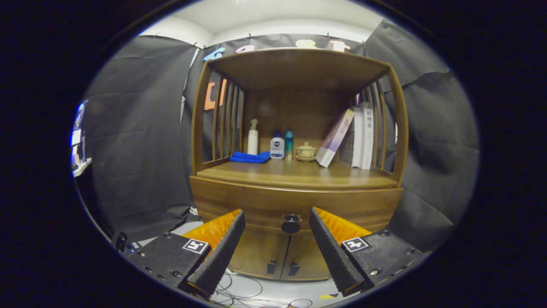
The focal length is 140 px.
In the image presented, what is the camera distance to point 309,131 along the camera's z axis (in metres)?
0.597

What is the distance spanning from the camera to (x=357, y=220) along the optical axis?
0.847 feet

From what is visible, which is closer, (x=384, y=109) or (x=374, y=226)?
(x=374, y=226)

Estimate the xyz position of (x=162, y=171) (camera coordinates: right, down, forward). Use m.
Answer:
(-0.920, 0.137, 0.803)

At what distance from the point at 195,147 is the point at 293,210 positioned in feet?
0.989

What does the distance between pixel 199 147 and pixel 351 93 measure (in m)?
0.669

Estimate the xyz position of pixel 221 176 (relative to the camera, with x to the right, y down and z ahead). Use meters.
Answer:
(-0.137, 0.057, 0.314)

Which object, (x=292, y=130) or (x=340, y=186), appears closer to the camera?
(x=340, y=186)

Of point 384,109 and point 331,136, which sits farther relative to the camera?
point 331,136

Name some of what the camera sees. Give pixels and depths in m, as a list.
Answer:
- round dark knob (291, 223): 0.220 m
- brown wooden cabinet (294, 192): 0.271 m
- spray bottle (253, 137): 0.590 m
- folded blue cloth (250, 158): 0.504 m
- countertop (294, 173): 0.373 m
- lidded ceramic jar (306, 152): 0.528 m

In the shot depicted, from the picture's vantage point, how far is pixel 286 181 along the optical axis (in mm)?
304

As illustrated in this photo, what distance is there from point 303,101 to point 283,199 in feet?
1.677

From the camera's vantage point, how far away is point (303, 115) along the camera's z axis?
592 millimetres

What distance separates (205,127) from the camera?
968 millimetres

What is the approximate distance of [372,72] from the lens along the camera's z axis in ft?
0.905

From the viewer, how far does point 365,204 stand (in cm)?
25.1

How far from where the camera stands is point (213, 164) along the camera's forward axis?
406 millimetres

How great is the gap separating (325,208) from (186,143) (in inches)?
45.30
